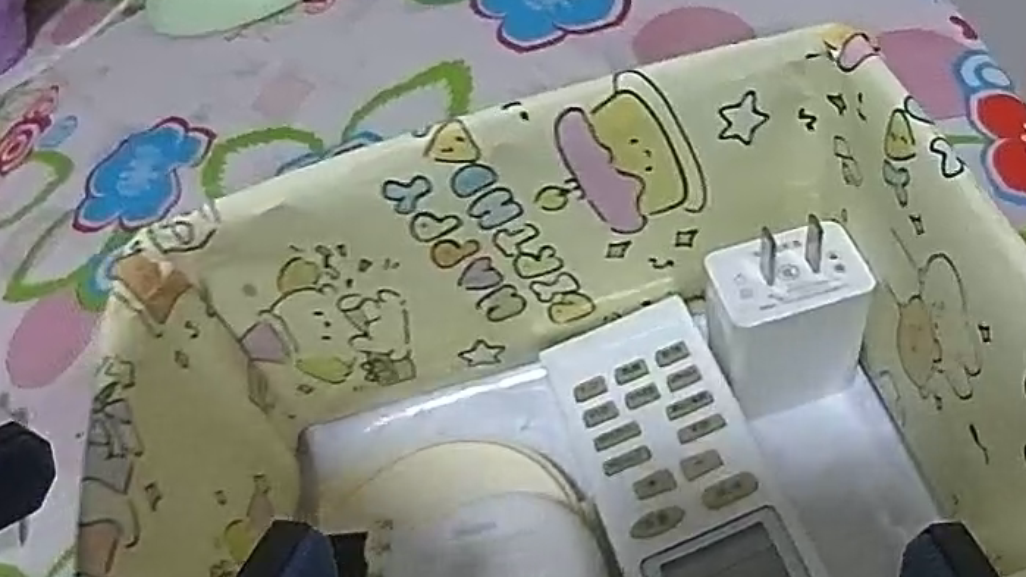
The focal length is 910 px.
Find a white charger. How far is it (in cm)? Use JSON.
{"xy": [781, 304], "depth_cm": 22.0}
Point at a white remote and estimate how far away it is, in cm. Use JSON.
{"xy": [724, 576], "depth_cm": 20.0}
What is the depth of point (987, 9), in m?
0.747
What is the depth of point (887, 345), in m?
0.227
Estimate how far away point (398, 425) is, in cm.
26.3
